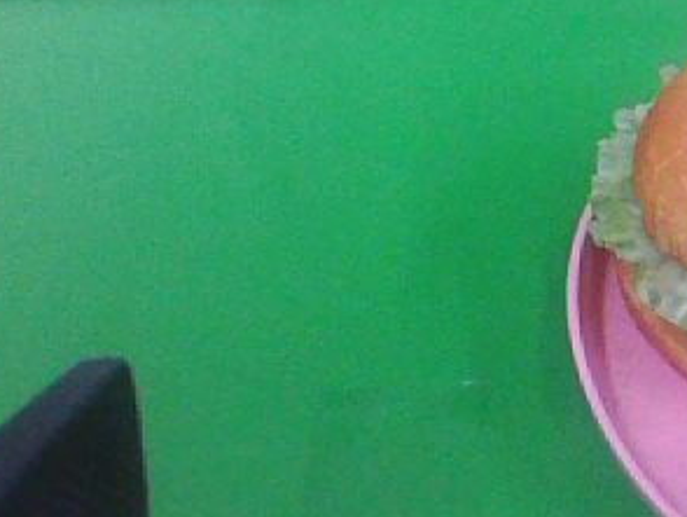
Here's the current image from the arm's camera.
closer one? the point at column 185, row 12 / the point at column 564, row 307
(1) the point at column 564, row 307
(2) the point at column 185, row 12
1

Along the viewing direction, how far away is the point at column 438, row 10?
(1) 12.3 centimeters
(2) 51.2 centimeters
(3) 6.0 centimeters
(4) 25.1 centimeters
2

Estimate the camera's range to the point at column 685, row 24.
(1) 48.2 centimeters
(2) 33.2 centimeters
1

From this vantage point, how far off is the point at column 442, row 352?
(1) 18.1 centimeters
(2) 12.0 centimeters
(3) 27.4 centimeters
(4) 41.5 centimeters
4

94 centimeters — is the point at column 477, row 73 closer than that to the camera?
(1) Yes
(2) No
1

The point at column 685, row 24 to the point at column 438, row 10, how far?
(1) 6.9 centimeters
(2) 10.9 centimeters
2

